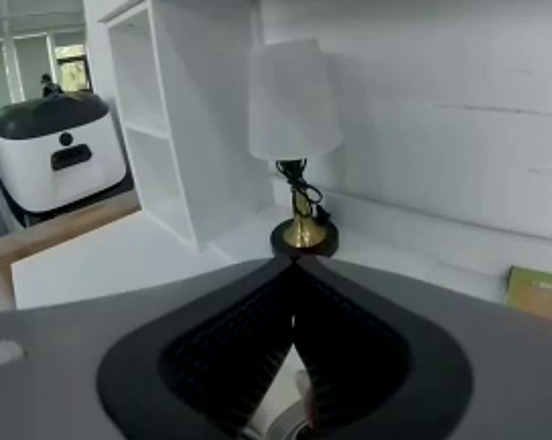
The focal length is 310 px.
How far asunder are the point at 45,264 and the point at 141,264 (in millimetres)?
251

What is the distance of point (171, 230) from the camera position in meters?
0.723

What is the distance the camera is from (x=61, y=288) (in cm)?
58.9

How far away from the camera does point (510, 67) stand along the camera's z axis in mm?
312

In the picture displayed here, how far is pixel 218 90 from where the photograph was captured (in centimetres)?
55.5

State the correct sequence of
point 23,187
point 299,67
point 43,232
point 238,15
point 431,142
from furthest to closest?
point 23,187, point 43,232, point 238,15, point 431,142, point 299,67

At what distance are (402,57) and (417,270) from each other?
1.165 ft

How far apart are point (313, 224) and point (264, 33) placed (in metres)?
0.412

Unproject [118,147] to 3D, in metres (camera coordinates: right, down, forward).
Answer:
(-0.704, -0.288, 1.280)

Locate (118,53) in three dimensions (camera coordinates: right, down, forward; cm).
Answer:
(-38.6, -36.6, 61.5)

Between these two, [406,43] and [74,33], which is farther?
[74,33]

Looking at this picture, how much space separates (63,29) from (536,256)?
4954 millimetres

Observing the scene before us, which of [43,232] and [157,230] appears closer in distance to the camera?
[157,230]

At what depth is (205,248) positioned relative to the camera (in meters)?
0.661

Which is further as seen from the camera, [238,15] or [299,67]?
[238,15]

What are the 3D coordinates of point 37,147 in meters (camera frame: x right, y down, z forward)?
(-0.903, -0.210, 1.002)

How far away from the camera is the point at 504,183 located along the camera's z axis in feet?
1.310

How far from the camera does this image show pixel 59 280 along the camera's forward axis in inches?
24.10

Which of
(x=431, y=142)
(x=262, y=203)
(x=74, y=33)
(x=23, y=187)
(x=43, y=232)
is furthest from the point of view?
(x=74, y=33)

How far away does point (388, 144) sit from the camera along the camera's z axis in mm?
506

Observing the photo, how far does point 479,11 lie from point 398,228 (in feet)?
1.281

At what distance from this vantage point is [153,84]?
2.303 ft

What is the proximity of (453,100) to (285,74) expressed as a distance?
0.854ft
